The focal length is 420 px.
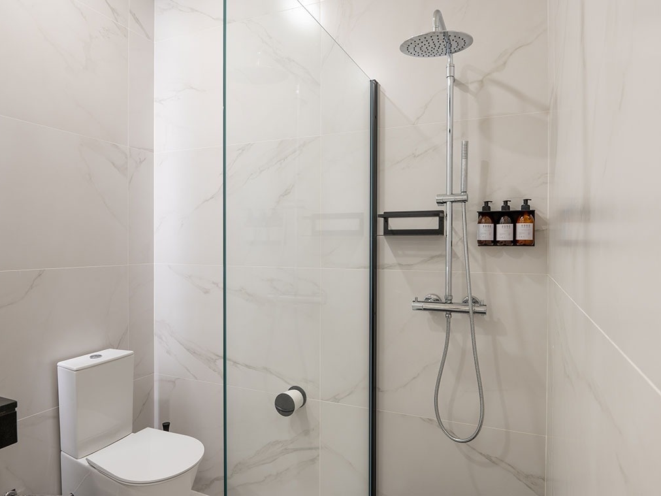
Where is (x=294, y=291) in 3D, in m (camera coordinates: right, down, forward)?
(-0.09, 0.11, 1.08)

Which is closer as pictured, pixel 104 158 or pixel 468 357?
pixel 468 357

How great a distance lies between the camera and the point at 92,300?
2.00 meters

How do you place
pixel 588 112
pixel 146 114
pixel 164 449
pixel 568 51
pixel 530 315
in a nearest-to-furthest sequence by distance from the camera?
pixel 588 112, pixel 568 51, pixel 530 315, pixel 164 449, pixel 146 114

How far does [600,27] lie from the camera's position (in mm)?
423

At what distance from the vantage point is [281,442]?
1.04m

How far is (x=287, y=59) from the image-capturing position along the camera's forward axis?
3.37ft

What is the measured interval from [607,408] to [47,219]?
206cm

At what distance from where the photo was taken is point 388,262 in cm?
169

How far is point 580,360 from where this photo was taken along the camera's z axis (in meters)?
0.55

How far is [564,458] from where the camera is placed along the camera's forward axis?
0.75 metres

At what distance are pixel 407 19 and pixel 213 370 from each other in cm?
185

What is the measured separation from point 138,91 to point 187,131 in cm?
33

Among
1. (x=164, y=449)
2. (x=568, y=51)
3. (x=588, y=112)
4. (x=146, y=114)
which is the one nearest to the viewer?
(x=588, y=112)

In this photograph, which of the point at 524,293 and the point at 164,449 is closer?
the point at 524,293

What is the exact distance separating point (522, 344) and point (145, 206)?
6.34 feet

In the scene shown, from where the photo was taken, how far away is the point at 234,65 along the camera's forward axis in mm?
912

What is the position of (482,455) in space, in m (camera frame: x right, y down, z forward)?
(0.56, 0.77, 1.55)

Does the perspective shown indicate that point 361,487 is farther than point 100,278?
No

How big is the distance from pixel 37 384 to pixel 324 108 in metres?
1.64

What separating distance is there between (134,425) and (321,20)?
2179mm

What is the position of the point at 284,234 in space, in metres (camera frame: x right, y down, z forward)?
(-0.11, -0.03, 1.03)

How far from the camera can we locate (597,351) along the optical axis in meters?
0.42
